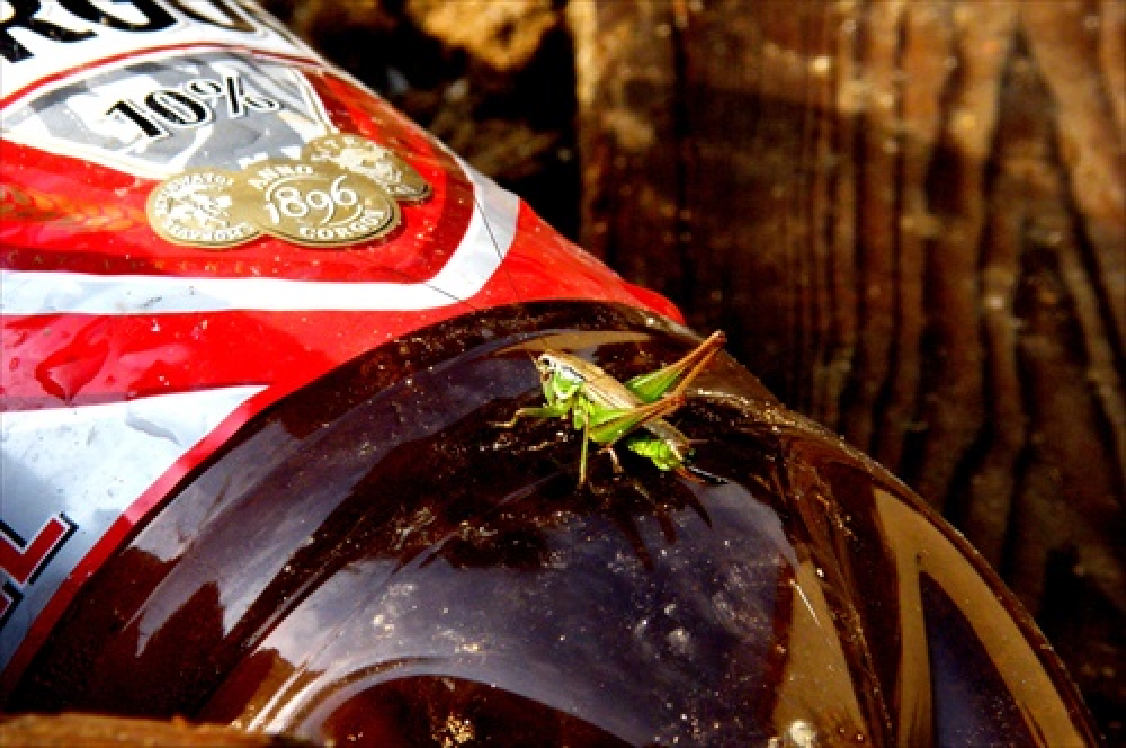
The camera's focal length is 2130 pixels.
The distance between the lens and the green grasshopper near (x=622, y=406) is 216 millimetres.
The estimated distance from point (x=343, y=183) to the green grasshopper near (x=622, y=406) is 52 millimetres.
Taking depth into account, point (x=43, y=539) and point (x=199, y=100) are 60 millimetres apart.
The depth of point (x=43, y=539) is 224 millimetres.
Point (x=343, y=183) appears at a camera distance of 248 millimetres.
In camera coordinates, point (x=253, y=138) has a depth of 252 millimetres.
